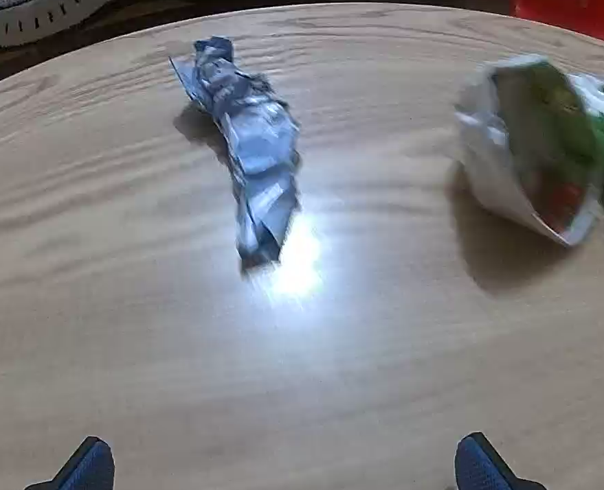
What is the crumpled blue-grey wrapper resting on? It is resting on a light wooden table.
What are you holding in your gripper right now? I am not holding anything.
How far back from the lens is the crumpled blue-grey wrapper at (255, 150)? From the viewpoint of this photo, the crumpled blue-grey wrapper at (255, 150) is 6.5in away.
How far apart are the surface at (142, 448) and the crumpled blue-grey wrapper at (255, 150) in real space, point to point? The distance of the surface at (142, 448) from the crumpled blue-grey wrapper at (255, 150) is about 4.7in.
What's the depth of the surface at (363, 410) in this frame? The surface at (363, 410) appears at a camera distance of 5.0in.
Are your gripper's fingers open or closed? Open, with fingers wide apart.
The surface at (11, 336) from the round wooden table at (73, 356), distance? Between the surface at (11, 336) and the round wooden table at (73, 356), the distance is 1.4in.
